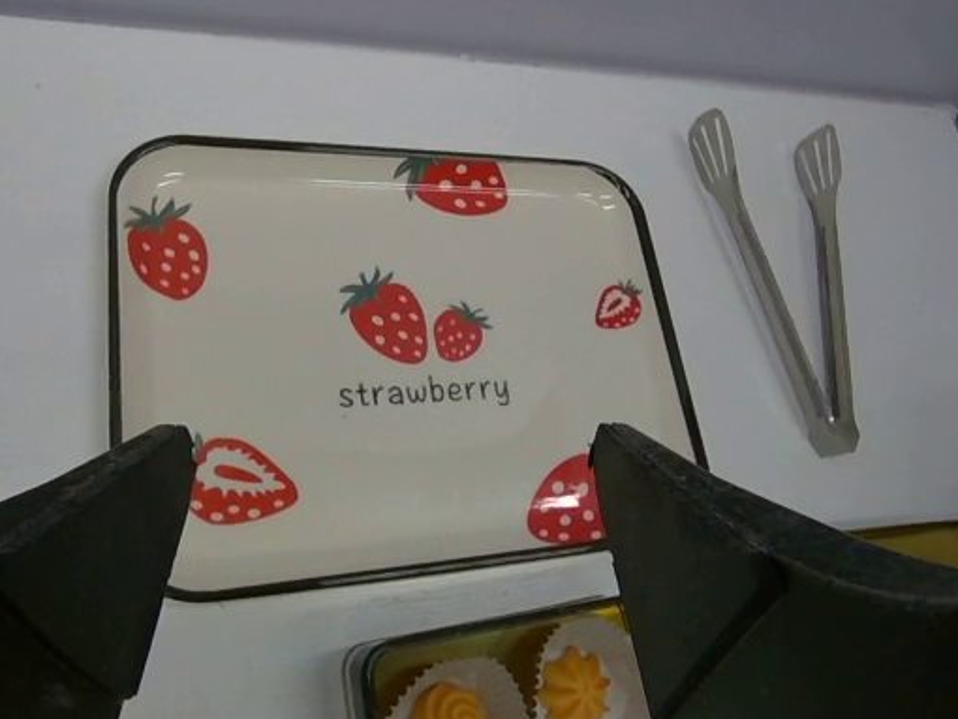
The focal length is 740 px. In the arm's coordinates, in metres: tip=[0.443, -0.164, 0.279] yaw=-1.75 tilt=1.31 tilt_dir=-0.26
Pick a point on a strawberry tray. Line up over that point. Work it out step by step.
Strawberry tray: pixel (391, 340)
Going straight down, the gripper lands at: (258, 581)
Error right in the image ≈ 0.067 m
Error up in the image ≈ 0.142 m
Image right, in the arm's axes = (cos(yaw), sin(yaw)) = (cos(-1.75), sin(-1.75)) = (-0.178, -0.984)
Image up, in the arm's axes = (-sin(yaw), cos(yaw)) = (0.984, -0.178)
Move = error right × image right + error up × image up = 0.067 × (-0.178, -0.984) + 0.142 × (0.984, -0.178) = (0.128, -0.091) m
Target = tip + move = (0.443, -0.164) + (0.128, -0.091) = (0.571, -0.255) m
Distance to move = √(0.128² + (-0.091)²) = 0.157 m
Lined up before moving (within 0.02 m)? 0.157 ≥ 0.02, so no
